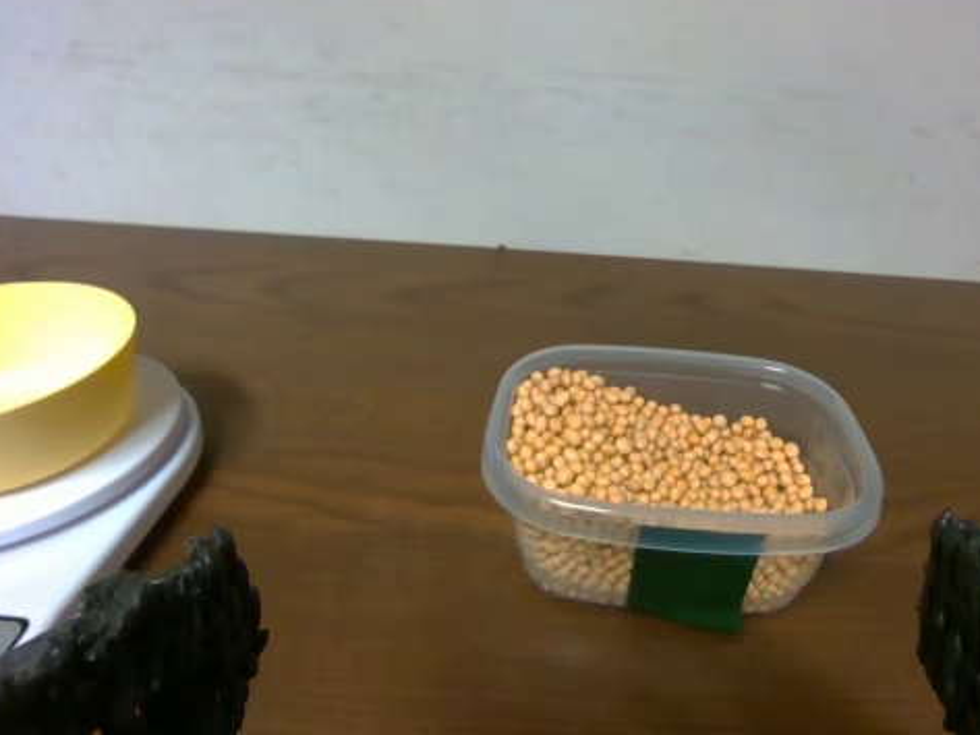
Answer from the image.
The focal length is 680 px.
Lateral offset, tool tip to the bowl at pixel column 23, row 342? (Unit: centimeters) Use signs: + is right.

-26.7

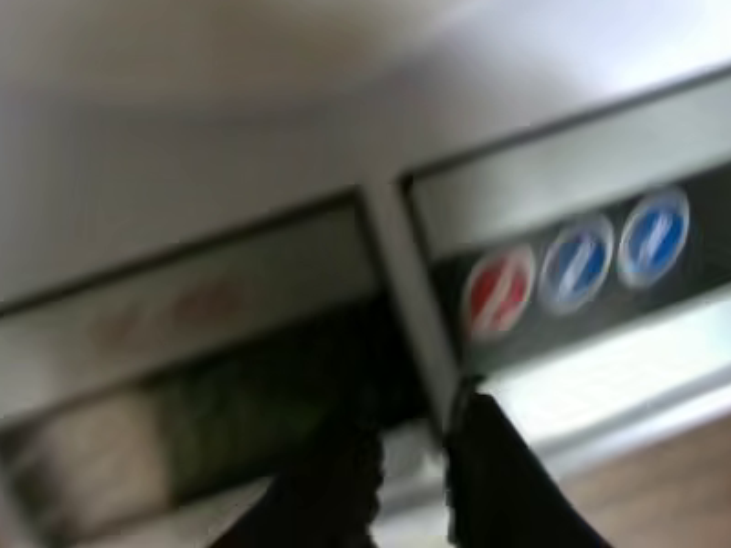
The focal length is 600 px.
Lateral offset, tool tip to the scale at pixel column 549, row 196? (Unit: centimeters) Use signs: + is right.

2.2

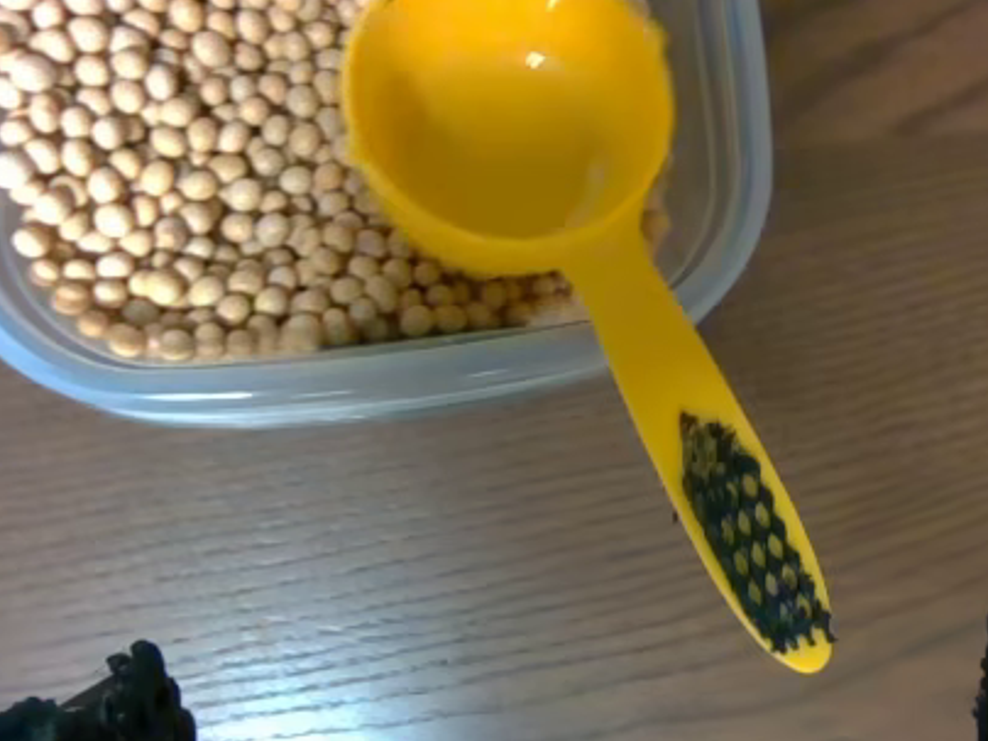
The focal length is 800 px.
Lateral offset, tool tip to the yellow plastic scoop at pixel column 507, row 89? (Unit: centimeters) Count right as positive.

-1.1

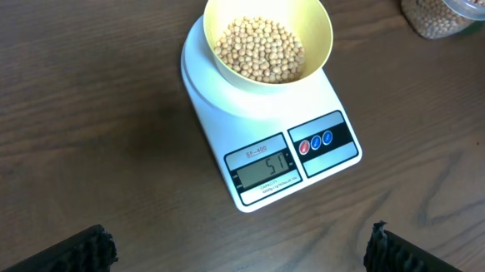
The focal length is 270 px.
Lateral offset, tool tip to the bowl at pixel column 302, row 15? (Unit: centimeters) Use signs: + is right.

6.1

